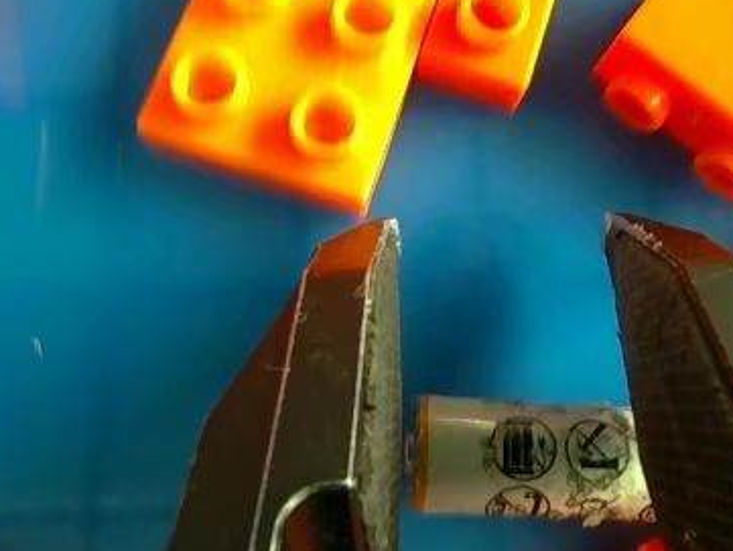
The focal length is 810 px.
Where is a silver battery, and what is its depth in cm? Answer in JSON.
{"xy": [488, 456], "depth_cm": 9.7}
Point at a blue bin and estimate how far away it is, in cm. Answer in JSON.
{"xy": [27, 301], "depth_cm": 10.4}
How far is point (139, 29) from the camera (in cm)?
11.3
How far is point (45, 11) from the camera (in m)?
0.113
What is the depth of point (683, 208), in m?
0.118
